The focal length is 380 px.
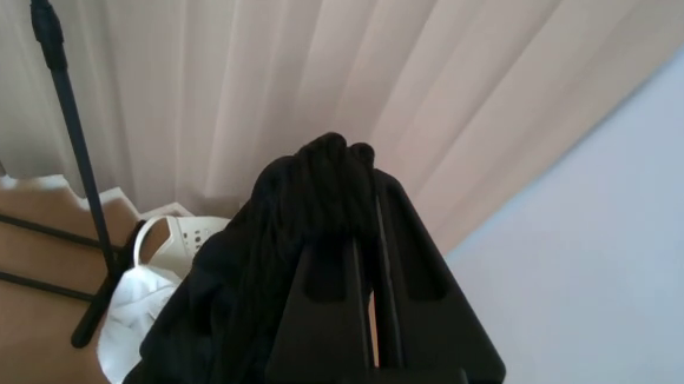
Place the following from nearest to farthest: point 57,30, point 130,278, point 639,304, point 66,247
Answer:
point 57,30, point 639,304, point 130,278, point 66,247

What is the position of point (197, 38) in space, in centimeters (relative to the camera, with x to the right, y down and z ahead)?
(-29.7, -31.7, 78.2)

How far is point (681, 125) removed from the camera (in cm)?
63.8

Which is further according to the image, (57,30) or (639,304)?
(639,304)

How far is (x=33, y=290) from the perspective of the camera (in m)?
1.00

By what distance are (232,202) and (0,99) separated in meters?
0.64

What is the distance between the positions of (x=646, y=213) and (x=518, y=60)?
34.9 cm

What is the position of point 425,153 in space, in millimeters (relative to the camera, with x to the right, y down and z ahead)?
(203, -92, 937)

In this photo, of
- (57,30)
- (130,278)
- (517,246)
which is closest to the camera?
(57,30)

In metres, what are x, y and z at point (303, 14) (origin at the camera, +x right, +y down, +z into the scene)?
(-0.070, -0.328, 0.708)

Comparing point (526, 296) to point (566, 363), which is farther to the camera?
point (526, 296)

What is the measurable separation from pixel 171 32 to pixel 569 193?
91.6cm

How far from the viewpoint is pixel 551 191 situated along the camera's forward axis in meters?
0.87

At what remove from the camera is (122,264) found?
109.7 centimetres

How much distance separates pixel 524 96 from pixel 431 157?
0.809 ft

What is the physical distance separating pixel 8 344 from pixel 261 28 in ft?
3.23

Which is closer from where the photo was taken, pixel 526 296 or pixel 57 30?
pixel 57 30

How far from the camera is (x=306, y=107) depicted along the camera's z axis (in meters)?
0.87

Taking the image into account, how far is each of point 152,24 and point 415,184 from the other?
71.5 cm

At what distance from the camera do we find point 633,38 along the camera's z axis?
676 mm

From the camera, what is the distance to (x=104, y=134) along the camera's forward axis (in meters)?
1.06

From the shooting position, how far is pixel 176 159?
111.6 centimetres

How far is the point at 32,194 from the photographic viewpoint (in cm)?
115.5
